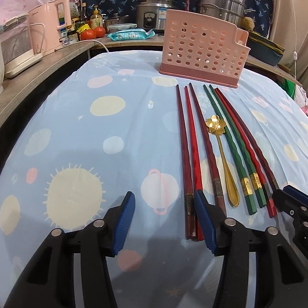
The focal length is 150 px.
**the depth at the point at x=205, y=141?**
about 0.170m

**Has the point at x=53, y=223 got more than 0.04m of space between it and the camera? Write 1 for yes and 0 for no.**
1

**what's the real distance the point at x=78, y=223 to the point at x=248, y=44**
about 1.005m

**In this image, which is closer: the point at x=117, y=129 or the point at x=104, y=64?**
the point at x=117, y=129

